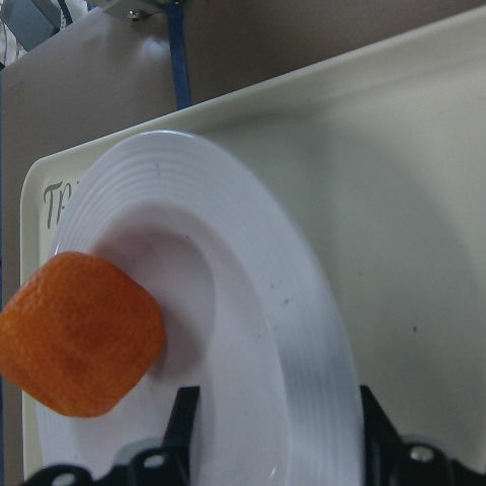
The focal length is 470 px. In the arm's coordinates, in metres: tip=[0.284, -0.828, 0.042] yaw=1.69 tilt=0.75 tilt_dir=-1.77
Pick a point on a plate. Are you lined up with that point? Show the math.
Plate: pixel (166, 207)
Where the gripper would land if lowered vertically: (271, 412)
Offset right in the image ~ -0.029 m
Offset up in the image ~ 0.073 m
Image right, in the arm's axes = (cos(yaw), sin(yaw)) = (cos(1.69), sin(1.69)) = (-0.119, 0.993)
Image up, in the arm's axes = (-sin(yaw), cos(yaw)) = (-0.993, -0.119)
Move = offset right * image right + offset up * image up = -0.029 * (-0.119, 0.993) + 0.073 * (-0.993, -0.119) = (-0.069, -0.037) m
New position = tip + move = (0.284, -0.828) + (-0.069, -0.037) = (0.215, -0.865) m
Length of the move = sqrt((-0.069)**2 + (-0.037)**2) = 0.078 m
Lined up (within 0.02 m)? 0.078 >= 0.02, so no
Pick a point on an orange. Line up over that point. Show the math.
Orange: pixel (76, 338)
Where the gripper would land if lowered vertically: (271, 412)
Offset right in the image ~ -0.073 m
Offset up in the image ~ 0.025 m
Image right, in the arm's axes = (cos(yaw), sin(yaw)) = (cos(1.69), sin(1.69)) = (-0.119, 0.993)
Image up, in the arm's axes = (-sin(yaw), cos(yaw)) = (-0.993, -0.119)
Move = offset right * image right + offset up * image up = -0.073 * (-0.119, 0.993) + 0.025 * (-0.993, -0.119) = (-0.016, -0.075) m
New position = tip + move = (0.284, -0.828) + (-0.016, -0.075) = (0.268, -0.903) m
Length of the move = sqrt((-0.016)**2 + (-0.075)**2) = 0.077 m
Lined up before moving (within 0.02 m)? 0.077 >= 0.02, so no
